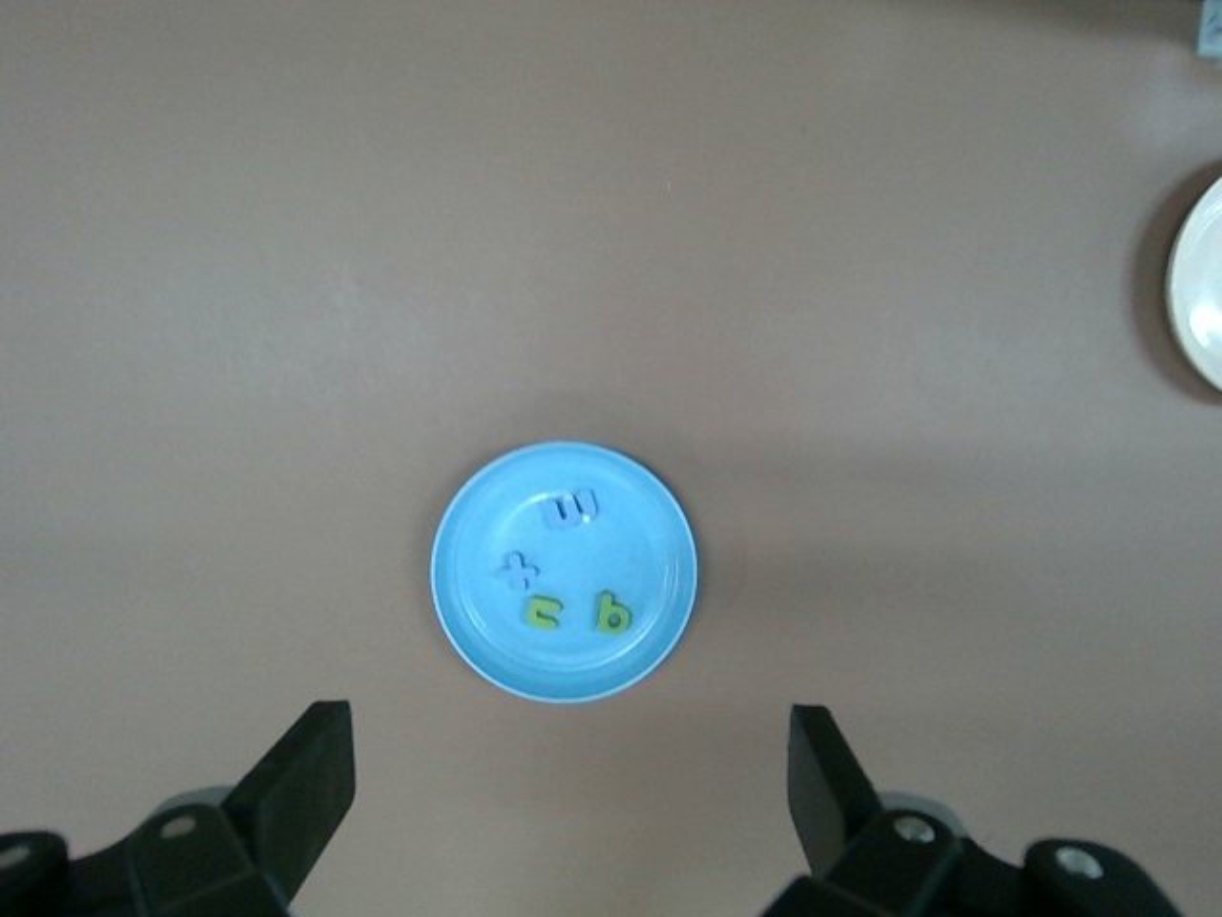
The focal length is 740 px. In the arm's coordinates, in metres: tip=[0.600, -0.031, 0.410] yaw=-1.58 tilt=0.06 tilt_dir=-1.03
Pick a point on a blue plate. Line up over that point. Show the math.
Blue plate: pixel (566, 545)
Going straight down, the gripper lands at: (575, 519)
Offset right in the picture ≈ -0.008 m
Offset up in the picture ≈ -0.020 m
Picture right, in the arm's axes = (cos(yaw), sin(yaw)) = (cos(-1.58), sin(-1.58)) = (-0.009, -1.000)
Picture up, in the arm's axes = (-sin(yaw), cos(yaw)) = (1.000, -0.009)
Move = offset right × picture right + offset up × picture up = -0.008 × (-0.009, -1.000) + (-0.020) × (1.000, -0.009) = (-0.020, 0.008) m
Target = tip + move = (0.600, -0.031) + (-0.020, 0.008) = (0.580, -0.023) m
Distance to move = √((-0.020)² + 0.008²) = 0.022 m
Lined up before the move (within 0.02 m)? 0.022 ≥ 0.02, so no
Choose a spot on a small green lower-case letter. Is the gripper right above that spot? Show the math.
Small green lower-case letter: pixel (613, 616)
Going straight down, the gripper lands at: (575, 519)
Offset right in the picture ≈ 0.029 m
Offset up in the picture ≈ -0.078 m
Picture right, in the arm's axes = (cos(yaw), sin(yaw)) = (cos(-1.58), sin(-1.58)) = (-0.009, -1.000)
Picture up, in the arm's axes = (-sin(yaw), cos(yaw)) = (1.000, -0.009)
Move = offset right × picture right + offset up × picture up = 0.029 × (-0.009, -1.000) + (-0.078) × (1.000, -0.009) = (-0.078, -0.028) m
Target = tip + move = (0.600, -0.031) + (-0.078, -0.028) = (0.522, -0.059) m
Distance to move = √((-0.078)² + (-0.028)²) = 0.083 m
Lined up (within 0.02 m)? 0.083 ≥ 0.02, so no
